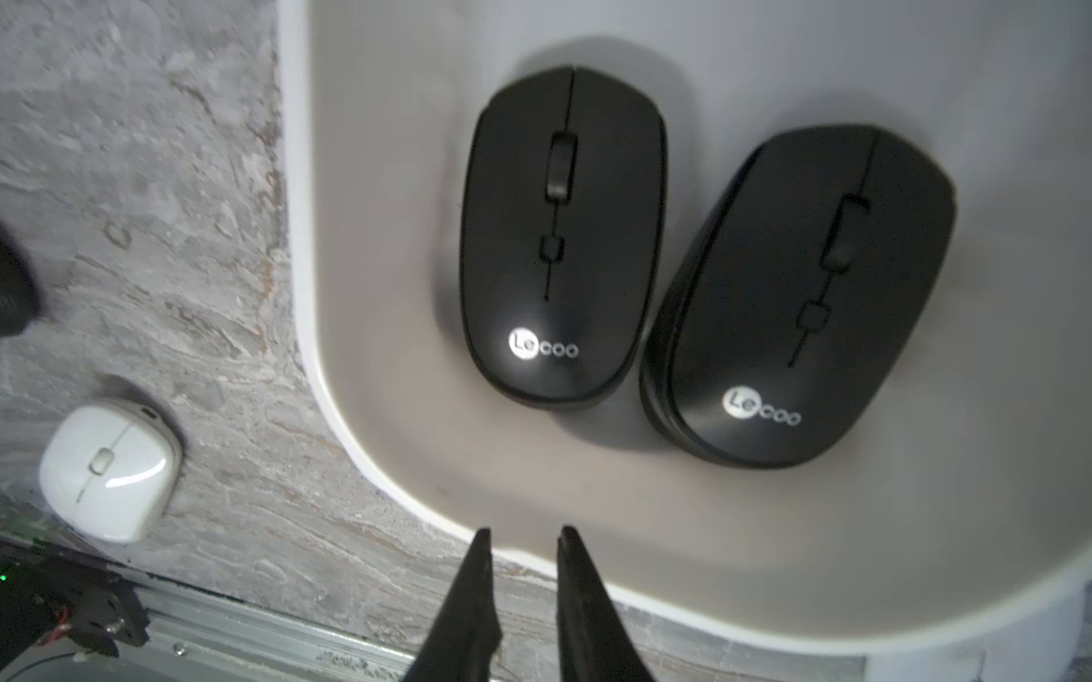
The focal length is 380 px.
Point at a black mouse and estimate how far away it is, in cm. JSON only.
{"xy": [802, 285], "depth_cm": 9.1}
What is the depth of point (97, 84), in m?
0.144
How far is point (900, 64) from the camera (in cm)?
10.0
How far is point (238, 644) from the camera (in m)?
0.288
